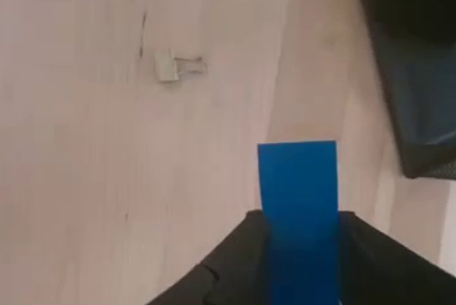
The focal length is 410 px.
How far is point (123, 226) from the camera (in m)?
0.201
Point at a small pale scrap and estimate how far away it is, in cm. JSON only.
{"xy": [172, 67], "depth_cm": 20.5}
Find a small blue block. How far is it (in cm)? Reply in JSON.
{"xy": [297, 163], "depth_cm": 10.1}
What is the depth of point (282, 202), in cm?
10.2
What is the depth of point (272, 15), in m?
0.225
